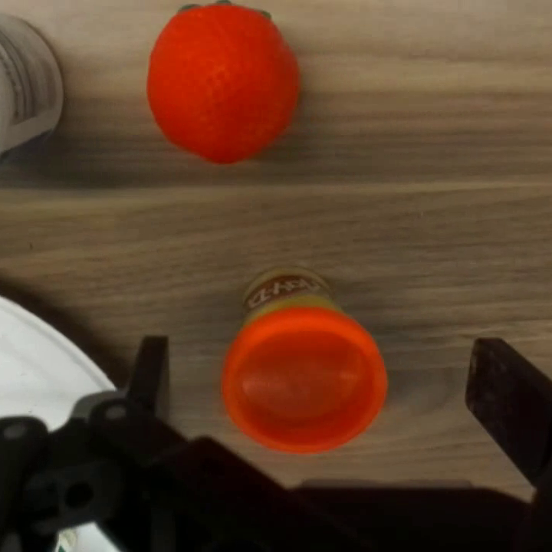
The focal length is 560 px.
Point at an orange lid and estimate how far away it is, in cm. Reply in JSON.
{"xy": [304, 383], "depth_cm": 17.7}
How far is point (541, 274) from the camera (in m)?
0.216
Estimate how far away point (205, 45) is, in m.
0.151
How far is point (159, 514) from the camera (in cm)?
9.6
